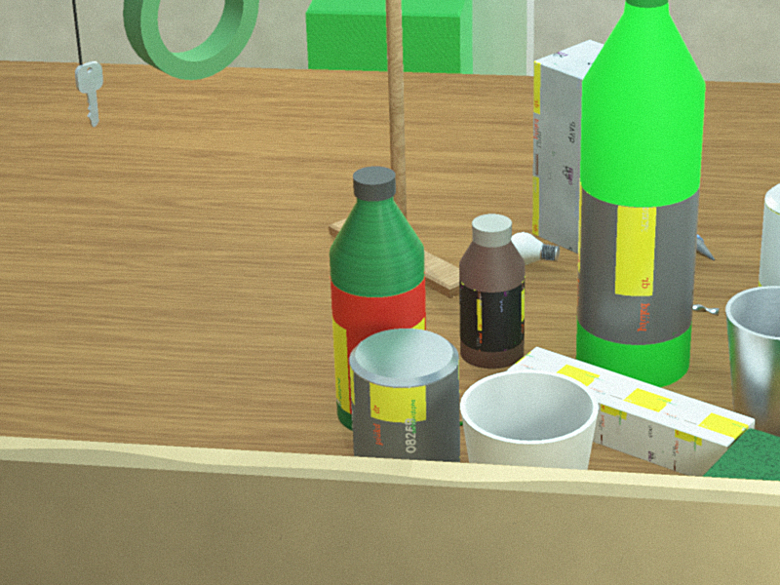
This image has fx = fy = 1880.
Of the bulb at (534, 249) and the box at (648, 416), the one nearer the lens is the box.
The camera sees the key at (90, 87) at a depth of 1.34 meters.
For pixel (557, 242) versus the can at (406, 397), closer to the camera is the can at (406, 397).
The offset in depth of pixel (175, 305) relative to pixel (686, 184) is 0.21 meters.
In camera coordinates, pixel (555, 411) has a depth of 1.26 meters.
